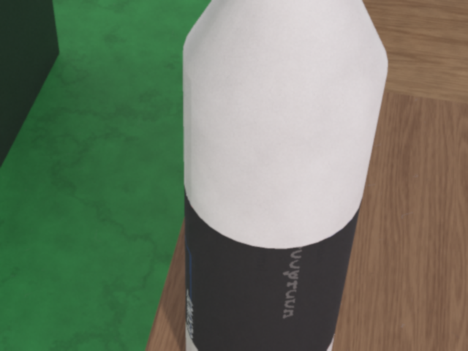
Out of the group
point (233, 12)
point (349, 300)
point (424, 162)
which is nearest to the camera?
point (233, 12)

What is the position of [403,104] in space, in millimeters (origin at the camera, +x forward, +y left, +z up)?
(717, -136, 57)

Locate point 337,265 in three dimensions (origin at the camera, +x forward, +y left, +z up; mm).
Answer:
(441, -51, -44)

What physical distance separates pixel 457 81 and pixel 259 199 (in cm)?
108.1

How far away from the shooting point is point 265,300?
1.437 ft

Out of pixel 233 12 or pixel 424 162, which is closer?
pixel 233 12

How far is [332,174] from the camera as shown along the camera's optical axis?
1.253ft

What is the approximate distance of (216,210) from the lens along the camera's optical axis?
405mm

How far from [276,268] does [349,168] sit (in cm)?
6.4

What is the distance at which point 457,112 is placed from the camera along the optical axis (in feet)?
2.34

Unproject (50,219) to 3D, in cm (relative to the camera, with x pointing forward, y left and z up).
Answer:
(178.2, 36.6, -8.7)

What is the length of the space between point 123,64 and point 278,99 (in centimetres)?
181.2

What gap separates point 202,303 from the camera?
1.528 feet

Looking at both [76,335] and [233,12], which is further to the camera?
[76,335]

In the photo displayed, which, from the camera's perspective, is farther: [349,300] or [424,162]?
[424,162]

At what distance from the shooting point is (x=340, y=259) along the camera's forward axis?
440mm

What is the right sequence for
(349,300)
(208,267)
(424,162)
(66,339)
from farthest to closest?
(66,339) → (424,162) → (349,300) → (208,267)

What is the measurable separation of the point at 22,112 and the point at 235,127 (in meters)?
1.66

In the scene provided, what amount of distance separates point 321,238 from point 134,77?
1.72m

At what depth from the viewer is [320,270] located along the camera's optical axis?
1.416ft

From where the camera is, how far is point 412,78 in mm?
1402

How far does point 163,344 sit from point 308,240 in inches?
7.09

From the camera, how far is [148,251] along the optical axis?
173.1 centimetres
